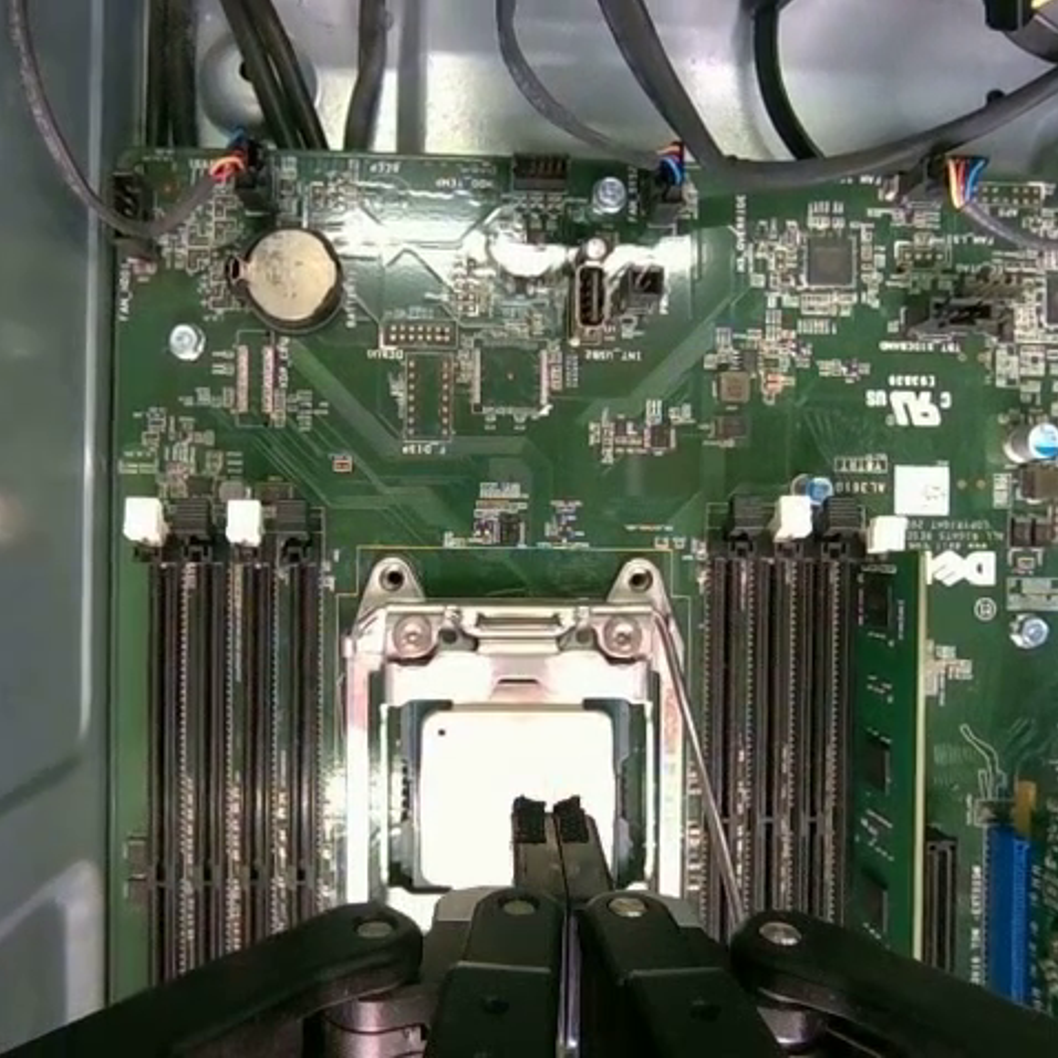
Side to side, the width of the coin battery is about 2.4 cm.
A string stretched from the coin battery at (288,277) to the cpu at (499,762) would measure 11.6 cm.
